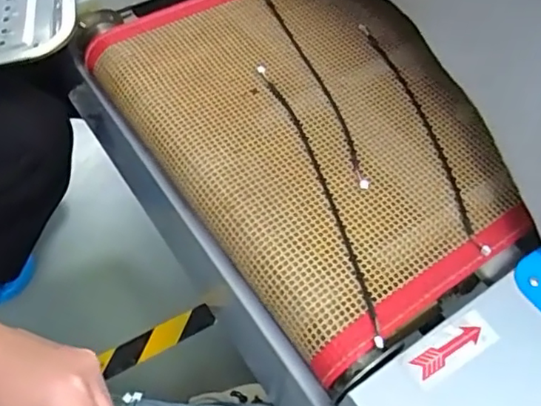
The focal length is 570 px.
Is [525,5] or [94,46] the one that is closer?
[525,5]

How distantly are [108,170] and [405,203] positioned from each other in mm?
847

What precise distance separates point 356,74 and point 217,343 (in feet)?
1.95

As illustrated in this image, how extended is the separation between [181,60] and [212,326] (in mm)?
573

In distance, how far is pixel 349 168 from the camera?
1.627 feet

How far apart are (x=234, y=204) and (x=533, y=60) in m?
0.32

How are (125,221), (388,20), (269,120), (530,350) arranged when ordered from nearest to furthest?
(530,350)
(269,120)
(388,20)
(125,221)

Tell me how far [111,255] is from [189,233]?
0.61 m

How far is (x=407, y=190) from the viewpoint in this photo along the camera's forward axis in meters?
0.49

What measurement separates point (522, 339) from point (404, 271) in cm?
9.2

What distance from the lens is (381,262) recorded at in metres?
0.45

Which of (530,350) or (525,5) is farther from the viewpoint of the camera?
(525,5)

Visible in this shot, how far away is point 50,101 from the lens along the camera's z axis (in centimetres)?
61.3

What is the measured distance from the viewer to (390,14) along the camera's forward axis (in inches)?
22.47

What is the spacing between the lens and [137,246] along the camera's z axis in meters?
1.10

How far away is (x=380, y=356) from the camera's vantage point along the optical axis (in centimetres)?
40.4

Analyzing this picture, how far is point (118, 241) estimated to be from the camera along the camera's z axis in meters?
1.12

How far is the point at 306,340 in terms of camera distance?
16.64 inches

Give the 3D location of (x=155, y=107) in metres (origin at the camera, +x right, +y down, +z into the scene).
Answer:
(-0.110, -0.091, 0.536)

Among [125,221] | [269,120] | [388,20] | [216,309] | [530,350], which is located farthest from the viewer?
[125,221]

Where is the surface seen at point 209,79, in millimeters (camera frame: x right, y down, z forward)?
(-60, -121, 550)

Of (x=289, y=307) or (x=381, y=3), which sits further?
(x=381, y=3)

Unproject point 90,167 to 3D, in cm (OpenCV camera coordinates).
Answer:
(-38.7, -7.8, 121.2)
